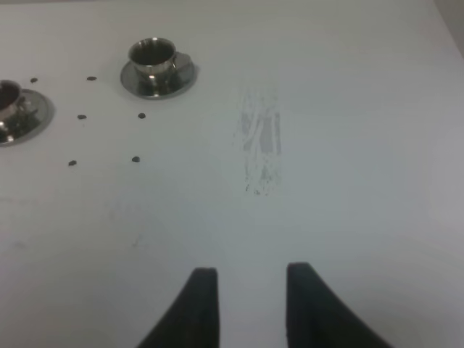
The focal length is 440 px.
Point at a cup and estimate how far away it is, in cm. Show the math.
Position in the image: (152, 56)
Edge pixels: (131, 61), (174, 61)
Size in pixels = 174 - 131 = 43 px
Real size ≈ 5.1 cm
Depth = focal length · real size / size in pixels = 440 · 5.1 / 43 = 52.2 cm
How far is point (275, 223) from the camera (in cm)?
41.3
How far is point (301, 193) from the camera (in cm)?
43.5
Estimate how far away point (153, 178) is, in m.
0.46
